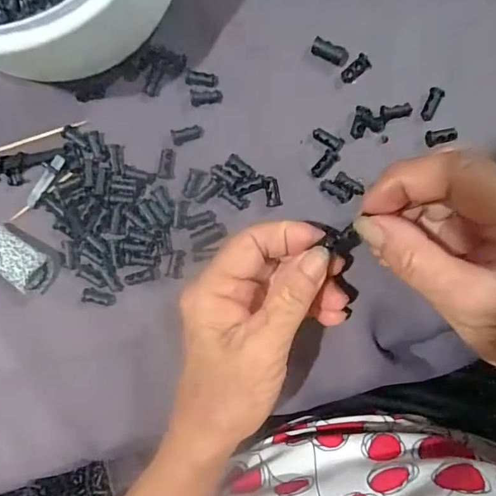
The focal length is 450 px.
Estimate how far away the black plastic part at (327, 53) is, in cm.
25.1
